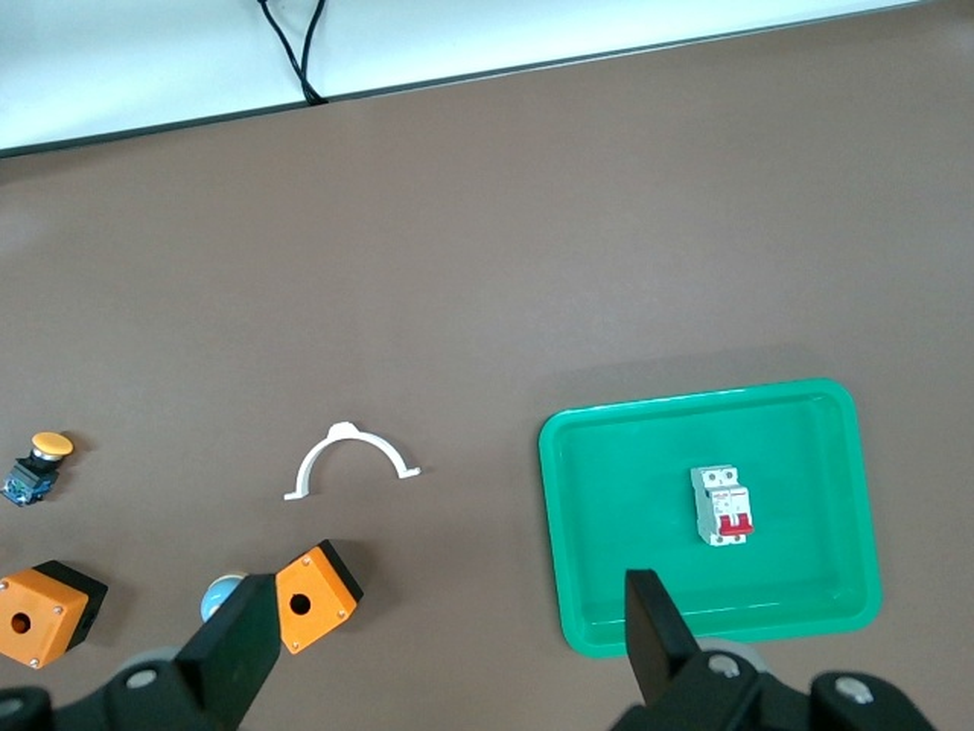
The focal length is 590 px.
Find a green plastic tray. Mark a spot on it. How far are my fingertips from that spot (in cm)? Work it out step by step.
Where the fingertips would meet: pixel (451, 582), depth ~ 16.4 cm
Green plastic tray: pixel (617, 460), depth ~ 64.5 cm
Ahead = object depth - fingertip depth = 64.5 - 16.4 = 48.1 cm
Right of the fingertips ~ 14.9 cm
Down from the fingertips ~ 4.2 cm
Distance = sqrt(ahead**2 + right**2 + down**2) = sqrt(48.1**2 + 14.9**2 + 4.2**2) = 50.5 cm
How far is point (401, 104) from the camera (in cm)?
66.7
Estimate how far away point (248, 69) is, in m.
0.675
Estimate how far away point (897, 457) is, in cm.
63.2
